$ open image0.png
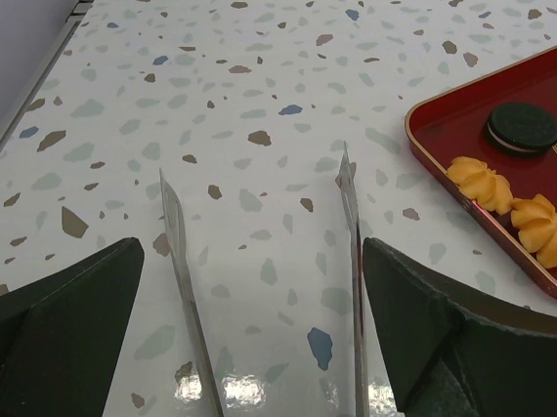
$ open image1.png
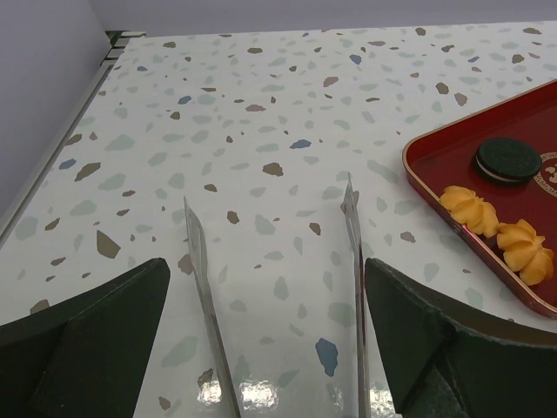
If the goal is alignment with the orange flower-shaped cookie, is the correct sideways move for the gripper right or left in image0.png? right
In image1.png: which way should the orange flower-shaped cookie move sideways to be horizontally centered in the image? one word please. left
